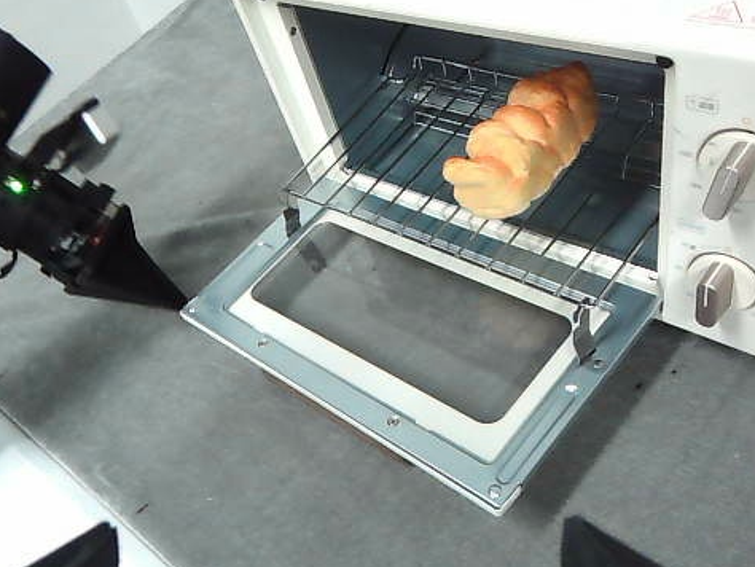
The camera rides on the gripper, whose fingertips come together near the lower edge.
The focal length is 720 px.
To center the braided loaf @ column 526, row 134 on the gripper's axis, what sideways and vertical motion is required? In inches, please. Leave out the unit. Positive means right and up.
[4.2, 1.9]
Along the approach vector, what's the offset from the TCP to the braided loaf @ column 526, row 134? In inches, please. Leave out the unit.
12.9
